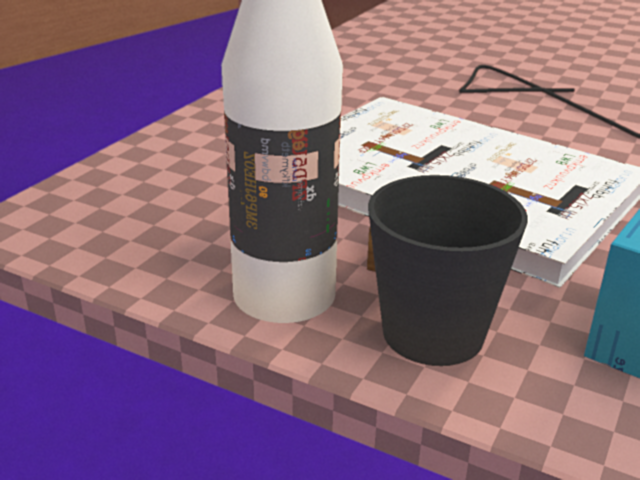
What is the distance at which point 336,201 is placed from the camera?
1.374 ft

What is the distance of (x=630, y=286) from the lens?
379mm

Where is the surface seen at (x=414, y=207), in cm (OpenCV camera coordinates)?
(5.1, -1.8, 42.3)

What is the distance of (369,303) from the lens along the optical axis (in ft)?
1.480

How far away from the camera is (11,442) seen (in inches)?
62.34

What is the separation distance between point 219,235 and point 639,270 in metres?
0.261

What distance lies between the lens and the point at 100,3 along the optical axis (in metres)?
3.820

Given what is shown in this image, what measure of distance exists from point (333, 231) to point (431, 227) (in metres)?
0.054

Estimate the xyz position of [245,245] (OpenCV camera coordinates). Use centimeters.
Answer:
(-4.0, 0.3, 41.6)

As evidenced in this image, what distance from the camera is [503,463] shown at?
1.165 ft

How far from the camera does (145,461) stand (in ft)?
5.070

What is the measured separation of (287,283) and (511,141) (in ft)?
0.892

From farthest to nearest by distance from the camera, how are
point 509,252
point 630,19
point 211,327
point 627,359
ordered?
point 630,19 → point 211,327 → point 627,359 → point 509,252

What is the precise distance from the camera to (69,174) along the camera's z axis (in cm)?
58.9

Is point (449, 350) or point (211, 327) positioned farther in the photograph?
point (211, 327)

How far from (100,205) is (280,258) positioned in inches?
7.60

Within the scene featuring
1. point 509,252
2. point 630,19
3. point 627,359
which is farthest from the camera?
point 630,19

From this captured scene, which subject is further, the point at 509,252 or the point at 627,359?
the point at 627,359

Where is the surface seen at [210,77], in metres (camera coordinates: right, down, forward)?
(-0.490, -0.727, 3.490)

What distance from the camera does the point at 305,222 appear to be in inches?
15.90

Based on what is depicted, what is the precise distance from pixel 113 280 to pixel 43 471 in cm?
120.9

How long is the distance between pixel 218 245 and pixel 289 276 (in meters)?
0.100

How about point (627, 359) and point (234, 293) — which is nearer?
point (627, 359)
